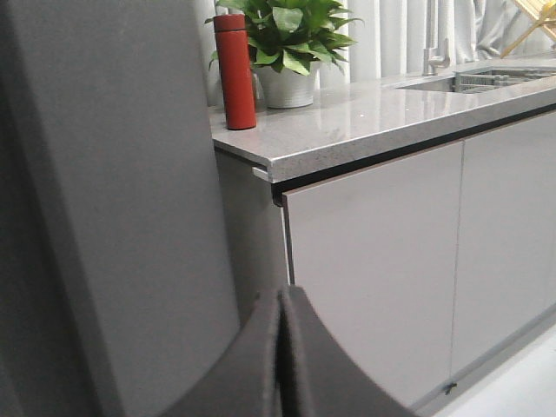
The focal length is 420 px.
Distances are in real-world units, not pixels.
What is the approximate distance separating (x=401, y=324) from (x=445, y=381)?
1.204 ft

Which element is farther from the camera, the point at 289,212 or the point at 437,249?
the point at 437,249

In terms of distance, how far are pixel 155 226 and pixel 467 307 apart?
98.6cm

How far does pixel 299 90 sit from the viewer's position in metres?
1.120

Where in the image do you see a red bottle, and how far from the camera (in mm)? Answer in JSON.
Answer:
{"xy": [235, 70], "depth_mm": 908}

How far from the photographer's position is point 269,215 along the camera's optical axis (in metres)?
0.807

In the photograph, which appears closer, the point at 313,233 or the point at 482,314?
the point at 313,233

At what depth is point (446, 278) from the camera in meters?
1.154

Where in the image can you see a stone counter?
(373, 113)

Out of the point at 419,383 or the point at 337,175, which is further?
the point at 419,383

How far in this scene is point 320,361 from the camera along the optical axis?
0.254 ft

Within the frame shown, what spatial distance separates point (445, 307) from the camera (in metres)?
1.183

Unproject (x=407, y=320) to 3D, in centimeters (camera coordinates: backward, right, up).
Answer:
(-108.5, 32.1, -30.6)

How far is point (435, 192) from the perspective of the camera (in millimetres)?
1022

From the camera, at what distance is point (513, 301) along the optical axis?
1392mm

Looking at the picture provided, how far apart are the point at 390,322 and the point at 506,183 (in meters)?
0.519

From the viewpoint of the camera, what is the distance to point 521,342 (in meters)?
1.520

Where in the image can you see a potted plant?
[287, 43]

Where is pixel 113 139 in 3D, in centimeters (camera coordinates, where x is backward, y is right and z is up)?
(-53.9, -21.2, 7.6)
